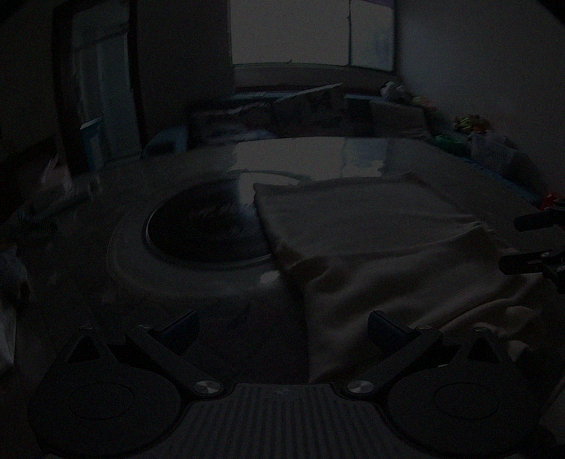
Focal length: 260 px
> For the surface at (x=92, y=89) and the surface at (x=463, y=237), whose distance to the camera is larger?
The surface at (x=92, y=89)
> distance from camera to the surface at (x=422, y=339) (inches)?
About 3.4 in
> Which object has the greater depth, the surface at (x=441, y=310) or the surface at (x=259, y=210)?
The surface at (x=259, y=210)
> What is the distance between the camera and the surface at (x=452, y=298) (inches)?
About 7.0 in
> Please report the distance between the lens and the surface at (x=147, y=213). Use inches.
About 13.1 in
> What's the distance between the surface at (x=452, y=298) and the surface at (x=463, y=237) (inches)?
About 3.7 in
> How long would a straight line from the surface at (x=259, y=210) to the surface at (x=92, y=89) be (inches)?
About 178.7 in
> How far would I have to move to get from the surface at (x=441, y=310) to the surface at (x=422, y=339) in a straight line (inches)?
About 4.1 in
